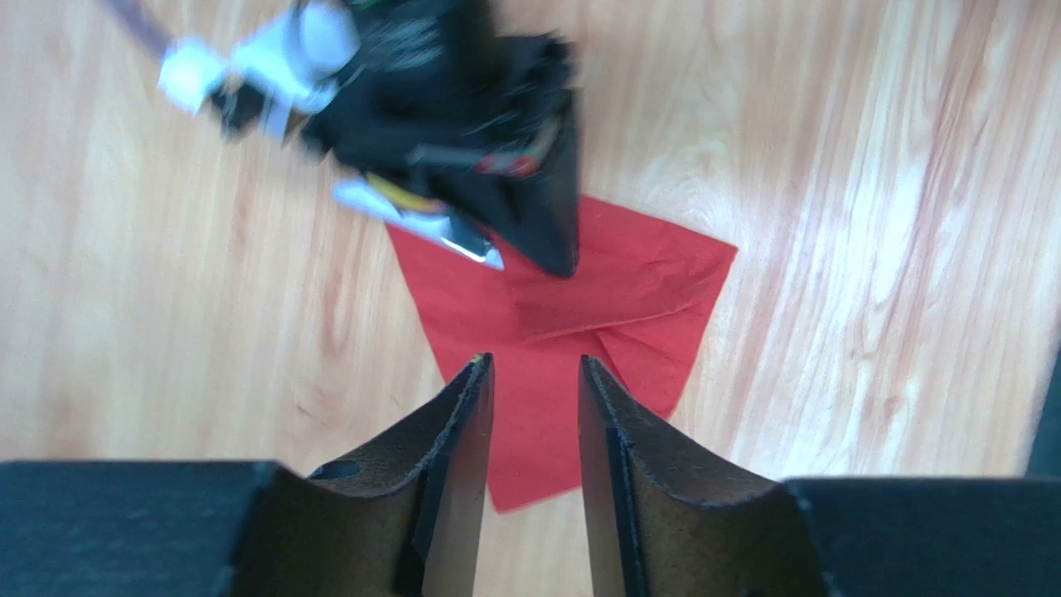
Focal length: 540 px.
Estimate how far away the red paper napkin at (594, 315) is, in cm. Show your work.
Real size ≈ 17.0 cm
Endpoints: (439, 372), (731, 265)
Size in pixels = √((731 − 439)² + (372 − 265)²) = 311 px
Distance = focal length × real size / size in pixels = 540 × 17.0 / 311 = 29.5 cm
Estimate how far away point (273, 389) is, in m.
0.336
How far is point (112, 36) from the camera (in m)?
0.364
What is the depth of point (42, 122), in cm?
37.8
